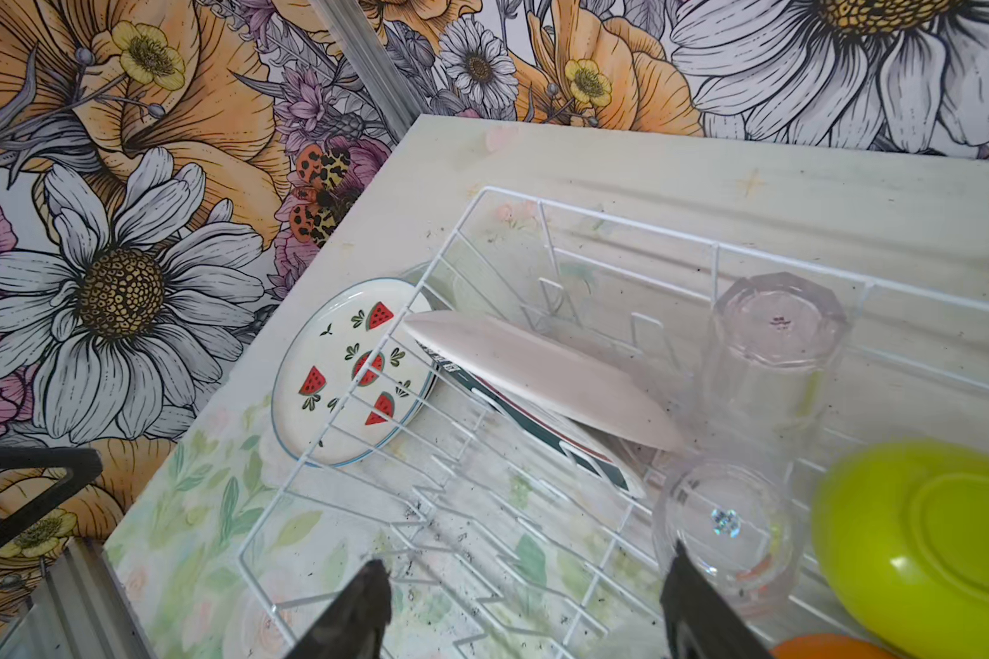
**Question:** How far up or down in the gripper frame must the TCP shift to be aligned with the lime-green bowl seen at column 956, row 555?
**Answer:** down: 0.081 m

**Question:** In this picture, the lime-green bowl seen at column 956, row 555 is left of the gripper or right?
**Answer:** right

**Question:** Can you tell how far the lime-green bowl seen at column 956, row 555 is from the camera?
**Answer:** 0.193 m

